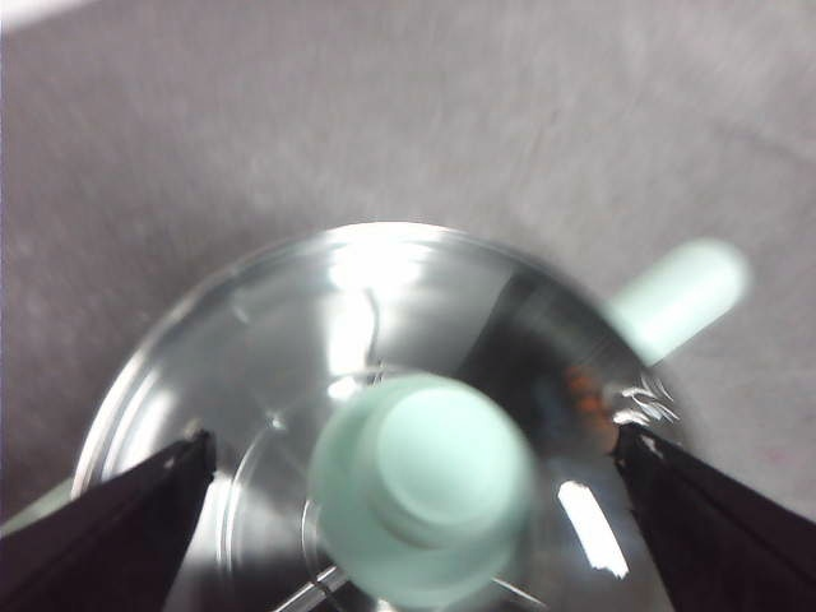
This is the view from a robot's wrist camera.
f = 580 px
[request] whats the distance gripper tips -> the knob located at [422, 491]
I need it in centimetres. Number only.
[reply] 1.8
